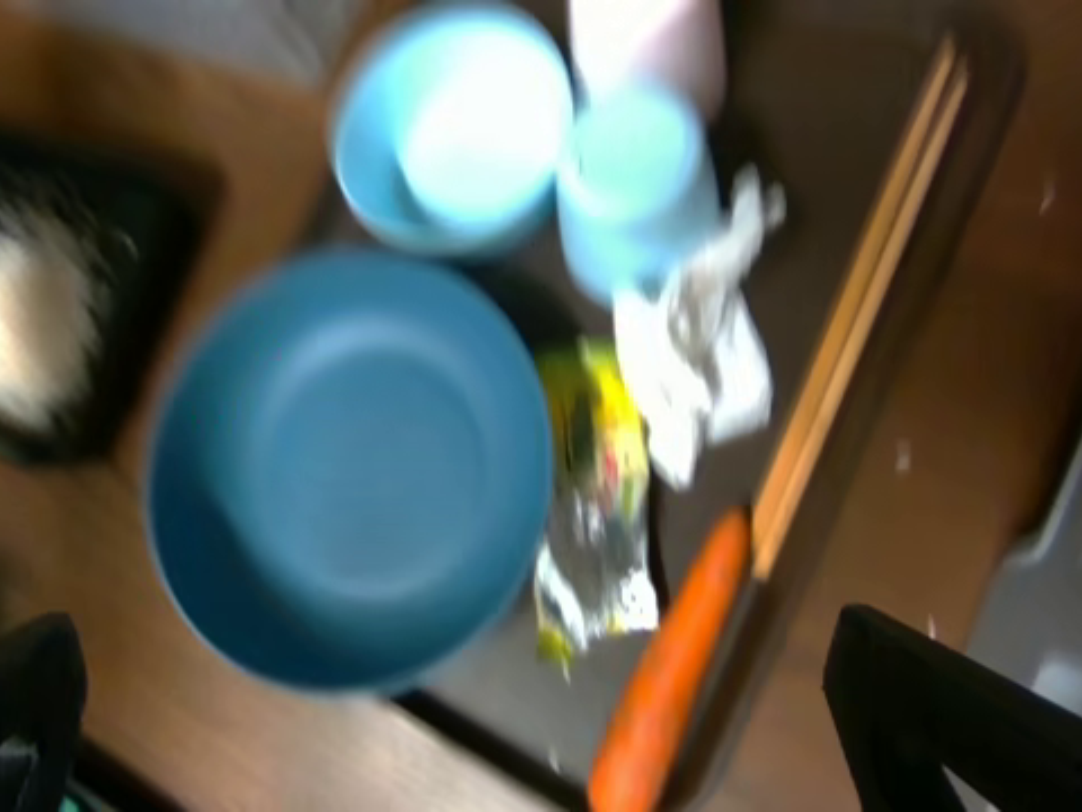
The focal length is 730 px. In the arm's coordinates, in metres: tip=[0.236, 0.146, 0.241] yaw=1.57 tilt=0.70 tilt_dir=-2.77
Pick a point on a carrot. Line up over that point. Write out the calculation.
Carrot: at (630, 768)
Spot straight below the gripper: (620, 598)
Gap right in the image ≈ 0.003 m
Gap up in the image ≈ -0.064 m
Image right, in the arm's axes = (cos(yaw), sin(yaw)) = (cos(1.57), sin(1.57)) = (0.001, 1.000)
Image up, in the arm's axes = (-sin(yaw), cos(yaw)) = (-1.000, 0.001)
Move = gap right * image right + gap up * image up = 0.003 * (0.001, 1.000) + (-0.064) * (-1.000, 0.001) = (0.064, 0.003) m
Goal = tip + move = (0.236, 0.146) + (0.064, 0.003) = (0.300, 0.149) m
Distance to move = sqrt(0.064^2 + 0.003^2) = 0.064 m
Lined up already (within 0.02 m)? 0.064 >= 0.02, so no
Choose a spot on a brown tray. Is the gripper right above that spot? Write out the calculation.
Brown tray: at (835, 80)
Spot straight below the gripper: (620, 598)
Gap right in the image ≈ 0.109 m
Gap up in the image ≈ 0.235 m
Image right, in the arm's axes = (cos(yaw), sin(yaw)) = (cos(1.57), sin(1.57)) = (0.001, 1.000)
Image up, in the arm's axes = (-sin(yaw), cos(yaw)) = (-1.000, 0.001)
Move = gap right * image right + gap up * image up = 0.109 * (0.001, 1.000) + 0.235 * (-1.000, 0.001) = (-0.235, 0.109) m
Goal = tip + move = (0.236, 0.146) + (-0.235, 0.109) = (0.001, 0.255) m
Distance to move = sqrt((-0.235)^2 + 0.109^2) = 0.259 m
Lined up (within 0.02 m)? 0.259 >= 0.02, so no
